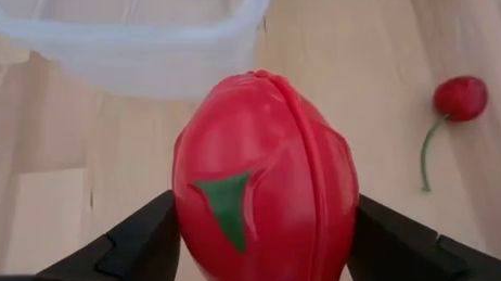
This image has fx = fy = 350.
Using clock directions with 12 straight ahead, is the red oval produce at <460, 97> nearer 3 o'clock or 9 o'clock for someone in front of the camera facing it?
9 o'clock
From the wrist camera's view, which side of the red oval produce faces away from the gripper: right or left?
right
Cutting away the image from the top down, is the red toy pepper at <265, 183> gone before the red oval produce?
no
